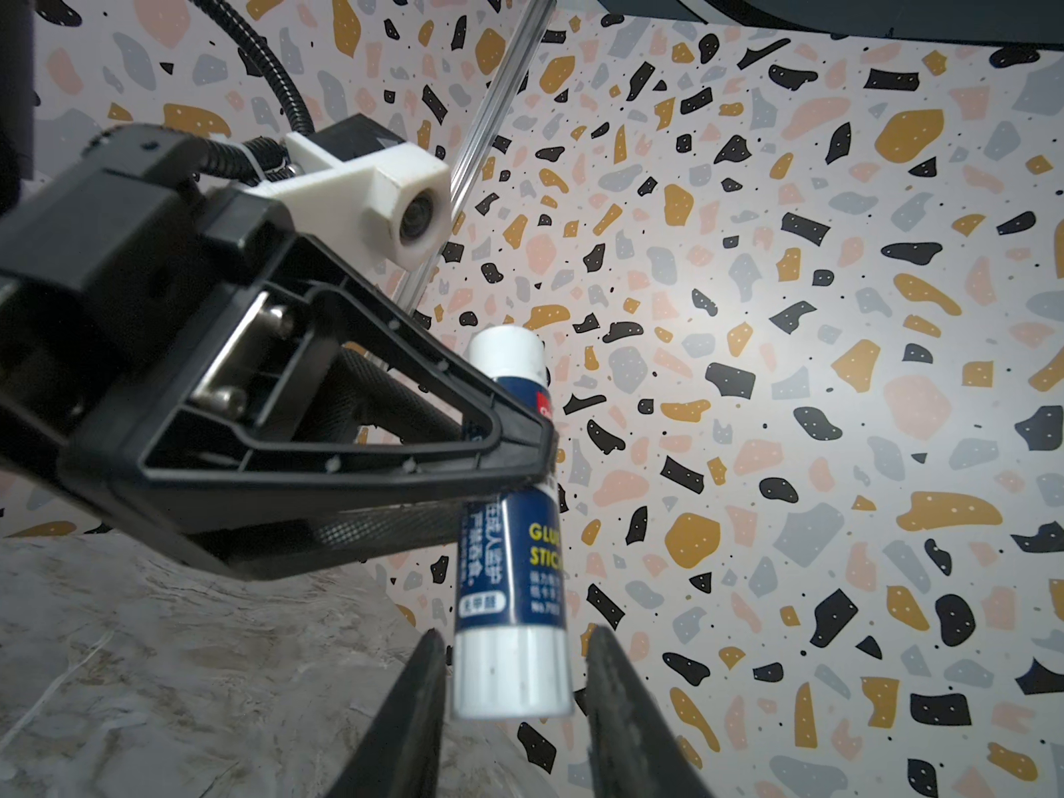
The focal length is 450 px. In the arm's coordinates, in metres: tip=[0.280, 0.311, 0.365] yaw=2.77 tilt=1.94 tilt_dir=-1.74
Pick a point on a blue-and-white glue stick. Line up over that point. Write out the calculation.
Blue-and-white glue stick: at (511, 669)
Going straight down, the gripper lands at: (512, 651)
Error right in the picture ≈ 0.000 m
Error up in the picture ≈ -0.006 m
Picture right, in the arm's axes = (cos(yaw), sin(yaw)) = (cos(2.77), sin(2.77)) = (-0.932, 0.363)
Picture up, in the arm's axes = (-sin(yaw), cos(yaw)) = (-0.363, -0.932)
Move = error right × picture right + error up × picture up = 0.000 × (-0.932, 0.363) + (-0.006) × (-0.363, -0.932) = (0.002, 0.006) m
Target = tip + move = (0.280, 0.311) + (0.002, 0.006) = (0.282, 0.317) m
Distance to move = √(0.002² + 0.006²) = 0.006 m
Lined up before moving (within 0.02 m)? 0.006 < 0.02, so yes
